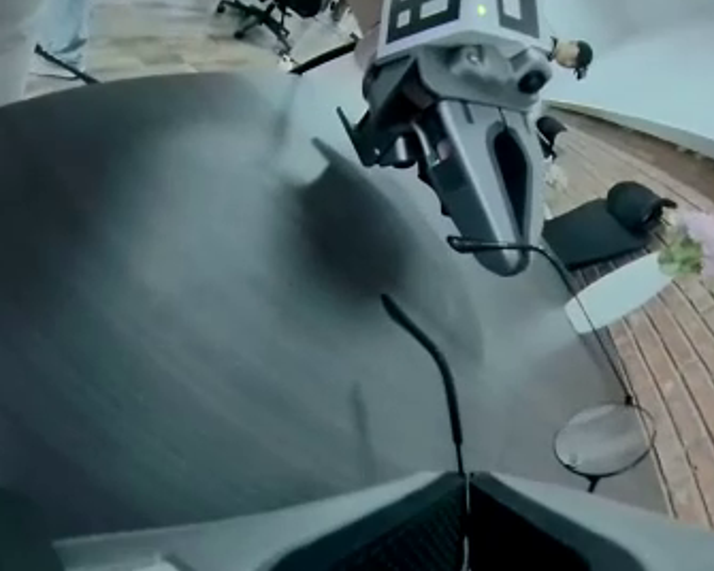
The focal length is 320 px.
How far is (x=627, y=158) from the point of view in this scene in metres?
1.223

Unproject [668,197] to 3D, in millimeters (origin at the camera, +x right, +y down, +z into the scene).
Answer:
(1125, -373, 814)

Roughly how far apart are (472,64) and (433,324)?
0.157m

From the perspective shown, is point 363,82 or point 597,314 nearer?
point 363,82

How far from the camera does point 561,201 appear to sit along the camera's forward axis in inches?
59.65

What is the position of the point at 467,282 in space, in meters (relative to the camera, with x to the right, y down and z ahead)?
(0.098, -0.004, 0.276)

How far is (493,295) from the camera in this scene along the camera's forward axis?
29.8 centimetres

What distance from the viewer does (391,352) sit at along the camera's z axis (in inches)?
6.54

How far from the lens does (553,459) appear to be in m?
0.198

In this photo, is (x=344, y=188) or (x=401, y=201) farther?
(x=401, y=201)

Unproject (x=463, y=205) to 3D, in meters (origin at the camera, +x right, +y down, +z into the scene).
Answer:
(0.058, -0.046, 0.172)

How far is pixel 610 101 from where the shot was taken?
5.230 ft

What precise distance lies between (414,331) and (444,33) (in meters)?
0.160

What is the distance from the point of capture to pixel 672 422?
412 mm

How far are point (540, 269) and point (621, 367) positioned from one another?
1.345ft

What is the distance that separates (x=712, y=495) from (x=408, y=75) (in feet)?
2.464

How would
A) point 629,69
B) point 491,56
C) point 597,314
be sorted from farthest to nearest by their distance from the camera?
point 629,69, point 597,314, point 491,56

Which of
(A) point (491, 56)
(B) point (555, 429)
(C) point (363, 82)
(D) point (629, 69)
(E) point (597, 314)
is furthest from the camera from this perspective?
(D) point (629, 69)

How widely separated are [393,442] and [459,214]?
0.418 feet

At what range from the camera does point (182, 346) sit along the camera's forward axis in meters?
0.109

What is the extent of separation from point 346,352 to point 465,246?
0.290 feet

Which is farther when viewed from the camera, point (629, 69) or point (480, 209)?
point (629, 69)

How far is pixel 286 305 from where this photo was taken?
144 mm
